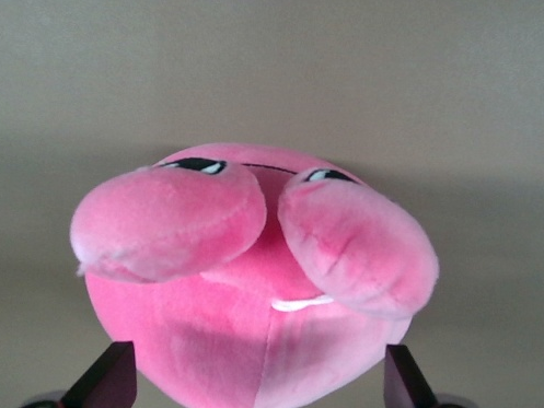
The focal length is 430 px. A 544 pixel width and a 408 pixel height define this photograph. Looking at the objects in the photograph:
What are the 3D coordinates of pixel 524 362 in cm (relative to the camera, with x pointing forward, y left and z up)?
(32.2, -19.9, -12.5)

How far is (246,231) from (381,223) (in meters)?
0.040

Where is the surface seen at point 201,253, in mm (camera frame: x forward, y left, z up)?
(122, 20, -14)

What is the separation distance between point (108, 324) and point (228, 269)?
84 millimetres

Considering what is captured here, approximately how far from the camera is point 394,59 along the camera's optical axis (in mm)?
276

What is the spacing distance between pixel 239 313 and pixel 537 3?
0.892 ft

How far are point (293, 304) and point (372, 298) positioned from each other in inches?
1.63

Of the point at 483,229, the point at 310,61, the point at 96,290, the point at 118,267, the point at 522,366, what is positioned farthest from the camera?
the point at 522,366

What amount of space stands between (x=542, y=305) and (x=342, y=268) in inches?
10.67

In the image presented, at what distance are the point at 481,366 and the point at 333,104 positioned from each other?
235 mm

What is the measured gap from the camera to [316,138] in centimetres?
29.0

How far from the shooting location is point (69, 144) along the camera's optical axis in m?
0.300

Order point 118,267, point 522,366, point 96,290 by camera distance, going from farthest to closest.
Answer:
point 522,366 → point 96,290 → point 118,267

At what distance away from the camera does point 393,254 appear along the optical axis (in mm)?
118

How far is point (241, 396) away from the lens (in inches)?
6.81

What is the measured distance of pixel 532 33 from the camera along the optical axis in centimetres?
26.7

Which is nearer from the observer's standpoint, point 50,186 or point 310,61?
point 310,61

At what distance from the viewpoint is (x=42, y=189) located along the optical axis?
30.9 centimetres

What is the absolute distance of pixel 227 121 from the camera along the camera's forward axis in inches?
11.46

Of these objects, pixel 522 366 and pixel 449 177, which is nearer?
pixel 449 177

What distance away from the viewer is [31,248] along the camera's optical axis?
0.320m

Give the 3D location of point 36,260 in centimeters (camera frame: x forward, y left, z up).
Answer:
(32.2, 17.5, -4.2)

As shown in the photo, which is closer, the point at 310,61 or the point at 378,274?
the point at 378,274
